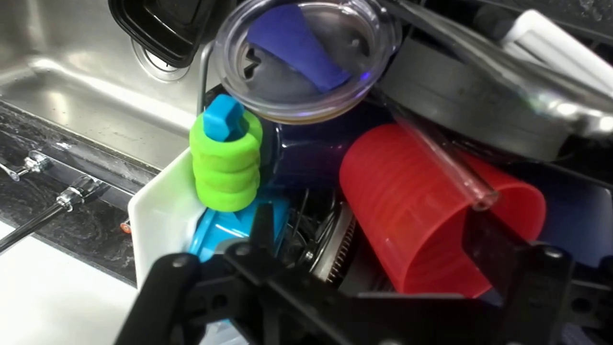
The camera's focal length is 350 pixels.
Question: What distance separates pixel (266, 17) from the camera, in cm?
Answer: 19.4

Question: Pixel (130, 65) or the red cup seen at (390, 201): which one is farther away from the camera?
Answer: pixel (130, 65)

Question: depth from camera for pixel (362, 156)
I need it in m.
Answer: 0.195

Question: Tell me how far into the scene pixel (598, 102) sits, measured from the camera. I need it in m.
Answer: 0.087

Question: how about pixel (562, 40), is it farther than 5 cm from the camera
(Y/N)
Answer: Y.

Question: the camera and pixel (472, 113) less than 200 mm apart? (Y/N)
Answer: Y.

